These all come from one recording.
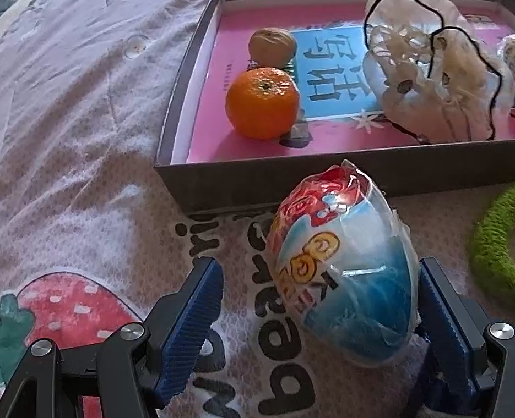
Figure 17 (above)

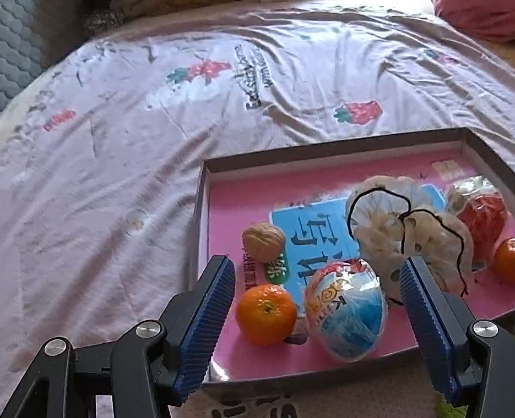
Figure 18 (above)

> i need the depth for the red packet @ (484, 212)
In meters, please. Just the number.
0.219
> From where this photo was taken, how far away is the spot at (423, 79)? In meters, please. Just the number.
0.477
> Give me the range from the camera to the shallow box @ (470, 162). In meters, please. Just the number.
0.323
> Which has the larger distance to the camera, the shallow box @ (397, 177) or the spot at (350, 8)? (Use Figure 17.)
spot at (350, 8)
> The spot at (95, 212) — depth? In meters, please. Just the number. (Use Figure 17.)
0.183
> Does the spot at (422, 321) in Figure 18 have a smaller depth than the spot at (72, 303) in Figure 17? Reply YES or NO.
YES
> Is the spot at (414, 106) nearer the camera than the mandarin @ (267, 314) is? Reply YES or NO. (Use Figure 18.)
NO
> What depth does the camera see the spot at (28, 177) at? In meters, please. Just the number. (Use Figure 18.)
0.396
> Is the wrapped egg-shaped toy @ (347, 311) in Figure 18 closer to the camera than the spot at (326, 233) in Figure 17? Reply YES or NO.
NO
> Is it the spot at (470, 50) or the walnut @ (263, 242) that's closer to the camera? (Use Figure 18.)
walnut @ (263, 242)
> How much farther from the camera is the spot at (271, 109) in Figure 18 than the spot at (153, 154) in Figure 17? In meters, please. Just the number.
0.249
